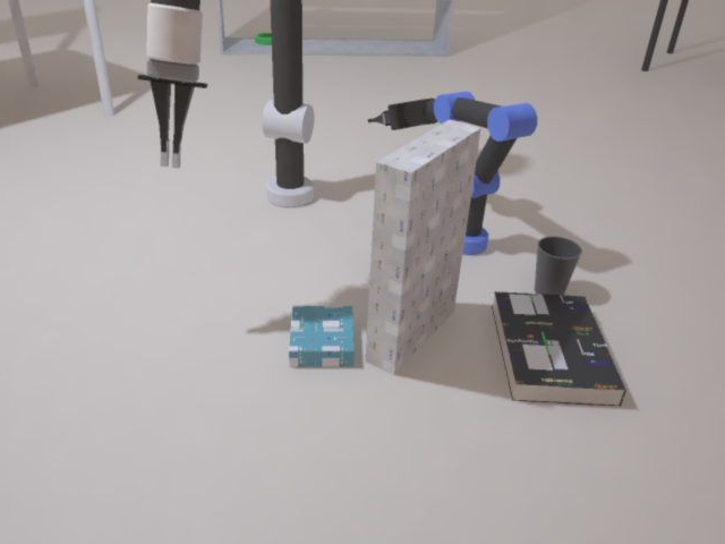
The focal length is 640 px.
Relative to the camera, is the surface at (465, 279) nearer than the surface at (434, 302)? no
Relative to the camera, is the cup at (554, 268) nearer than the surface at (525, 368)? no
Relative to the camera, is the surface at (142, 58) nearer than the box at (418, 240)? no
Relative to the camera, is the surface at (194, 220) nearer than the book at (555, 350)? no
